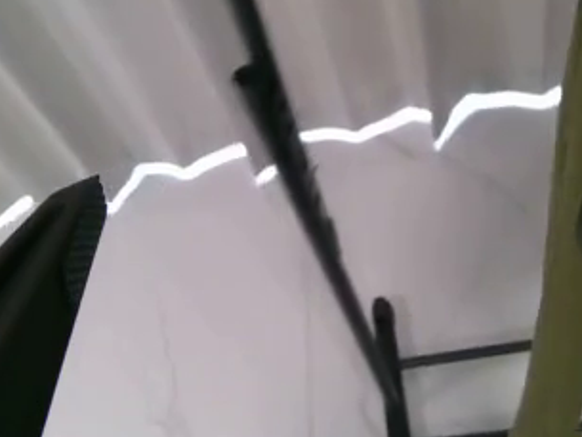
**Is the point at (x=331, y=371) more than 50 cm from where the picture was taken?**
Yes.

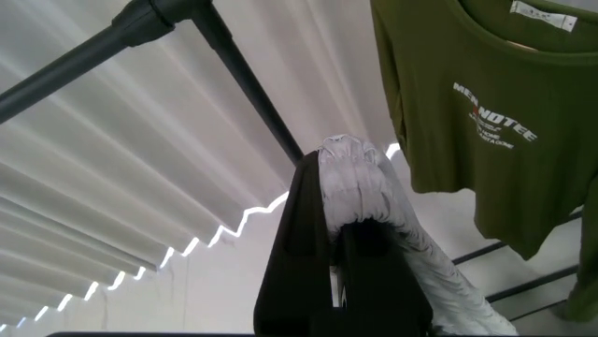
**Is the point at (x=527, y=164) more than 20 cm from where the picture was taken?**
Yes.

